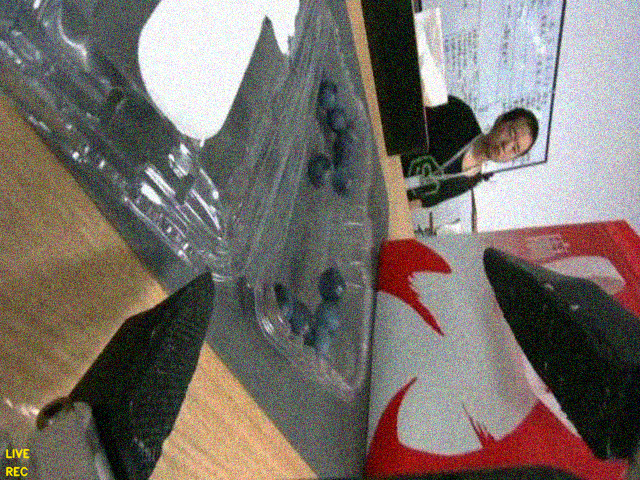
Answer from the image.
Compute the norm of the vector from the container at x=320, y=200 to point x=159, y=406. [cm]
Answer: 20.6 cm
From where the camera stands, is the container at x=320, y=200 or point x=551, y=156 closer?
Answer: The container at x=320, y=200
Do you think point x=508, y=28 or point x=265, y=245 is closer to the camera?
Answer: Point x=265, y=245
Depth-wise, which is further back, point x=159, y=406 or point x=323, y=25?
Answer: Point x=323, y=25
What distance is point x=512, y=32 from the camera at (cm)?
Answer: 226.0 cm
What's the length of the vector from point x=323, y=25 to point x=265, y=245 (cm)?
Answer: 20.7 cm
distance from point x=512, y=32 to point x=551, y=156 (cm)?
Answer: 90.1 cm
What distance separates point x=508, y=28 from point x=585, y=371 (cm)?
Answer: 276.7 cm
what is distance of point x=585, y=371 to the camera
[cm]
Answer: 7.6 cm
